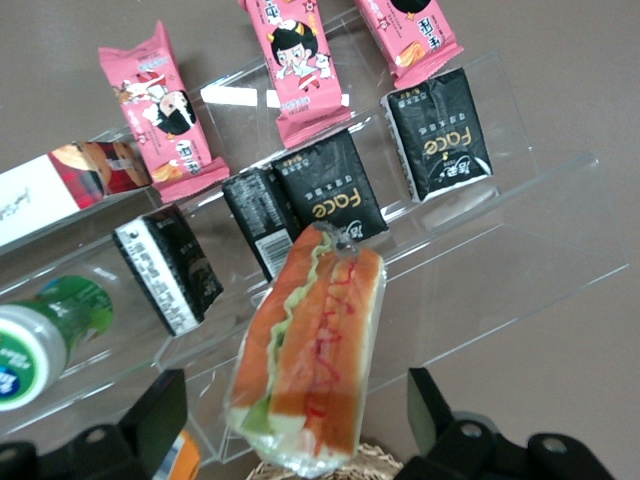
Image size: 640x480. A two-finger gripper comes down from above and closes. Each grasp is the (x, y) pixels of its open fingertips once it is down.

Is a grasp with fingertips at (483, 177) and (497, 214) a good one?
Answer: Yes

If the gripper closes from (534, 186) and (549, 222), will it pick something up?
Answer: No

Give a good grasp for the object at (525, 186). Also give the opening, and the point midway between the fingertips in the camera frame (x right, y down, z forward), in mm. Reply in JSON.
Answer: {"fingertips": [[519, 160], [532, 197]], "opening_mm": 28, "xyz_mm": [138, -42, 263]}

